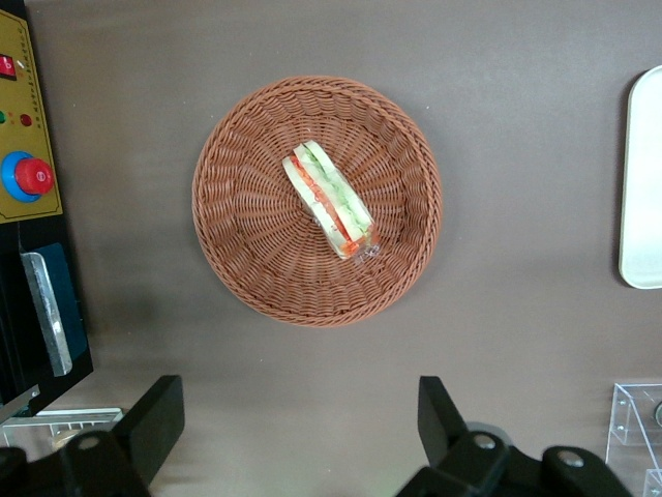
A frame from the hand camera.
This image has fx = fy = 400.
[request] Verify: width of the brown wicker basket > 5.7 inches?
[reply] yes
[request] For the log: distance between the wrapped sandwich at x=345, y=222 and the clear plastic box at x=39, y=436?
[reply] 25.0 inches
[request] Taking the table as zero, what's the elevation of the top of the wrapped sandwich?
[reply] 4.8 inches
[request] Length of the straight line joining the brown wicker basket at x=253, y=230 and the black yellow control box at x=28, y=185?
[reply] 10.2 inches
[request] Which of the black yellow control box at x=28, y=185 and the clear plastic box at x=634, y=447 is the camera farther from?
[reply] the clear plastic box
